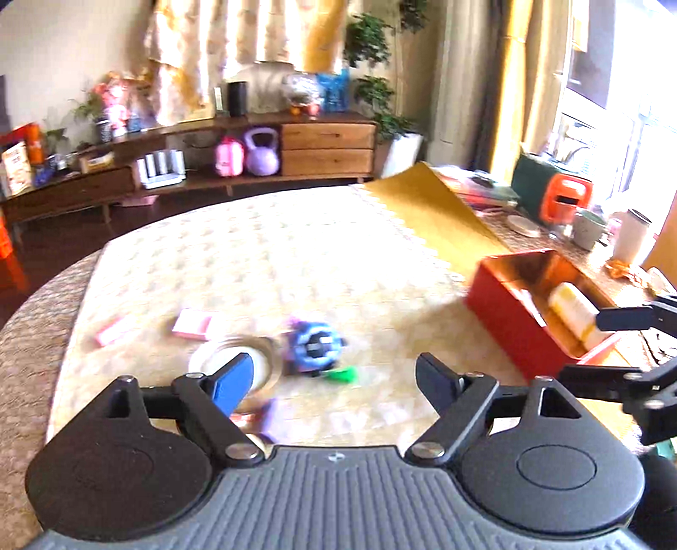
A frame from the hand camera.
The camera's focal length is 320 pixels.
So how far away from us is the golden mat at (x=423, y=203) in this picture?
62.9 cm
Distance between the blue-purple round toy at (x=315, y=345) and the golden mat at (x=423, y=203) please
46.3 cm
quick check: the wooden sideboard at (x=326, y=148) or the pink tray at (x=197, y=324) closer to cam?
the pink tray
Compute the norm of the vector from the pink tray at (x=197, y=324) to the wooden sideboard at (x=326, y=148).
147.4 cm
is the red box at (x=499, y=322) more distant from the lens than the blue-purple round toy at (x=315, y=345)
yep
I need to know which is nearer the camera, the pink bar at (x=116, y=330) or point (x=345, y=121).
the pink bar at (x=116, y=330)
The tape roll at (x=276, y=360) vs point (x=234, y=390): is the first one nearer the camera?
nope
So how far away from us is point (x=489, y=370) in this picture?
30.3 cm
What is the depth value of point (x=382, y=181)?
69.1 cm
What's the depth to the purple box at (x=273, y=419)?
23.4 cm
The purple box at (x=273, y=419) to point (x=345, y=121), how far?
163.5 cm
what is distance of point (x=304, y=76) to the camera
149.5 cm
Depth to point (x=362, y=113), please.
172.9 cm
